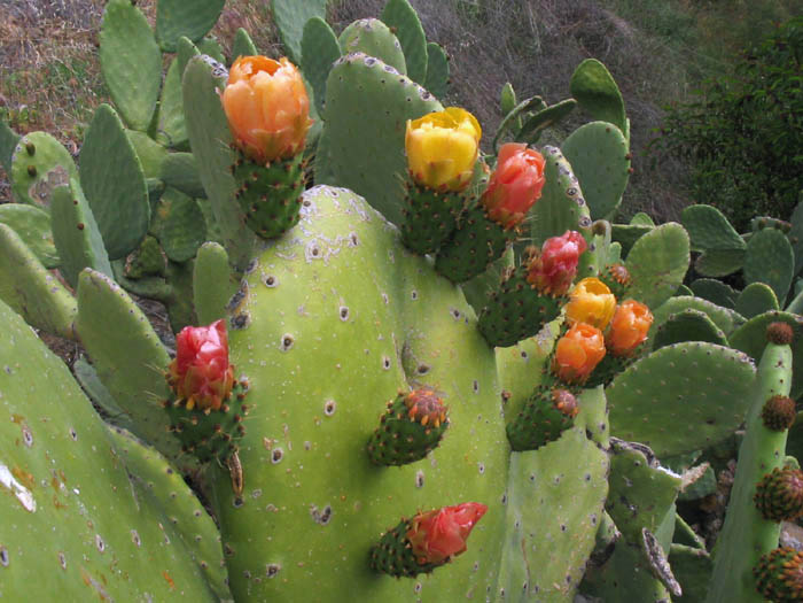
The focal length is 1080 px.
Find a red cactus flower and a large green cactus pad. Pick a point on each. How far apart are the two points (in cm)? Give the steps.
Red cactus flower: at (202, 366), depth ≈ 56.8 cm
Large green cactus pad: at (341, 404), depth ≈ 67.2 cm
Gap across the image ≈ 7.4 cm
Depth gap = 67.2 - 56.8 = 10.4 cm
Total distance = √(gap across the image² + depth gap²) = √(7.4² + 10.4²) = 12.8 cm
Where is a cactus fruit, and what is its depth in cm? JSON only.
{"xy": [269, 139], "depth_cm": 60.9}
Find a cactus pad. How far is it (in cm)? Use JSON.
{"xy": [375, 125], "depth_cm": 84.0}
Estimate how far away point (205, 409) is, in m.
0.58
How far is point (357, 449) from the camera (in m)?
0.68
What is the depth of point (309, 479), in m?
0.65
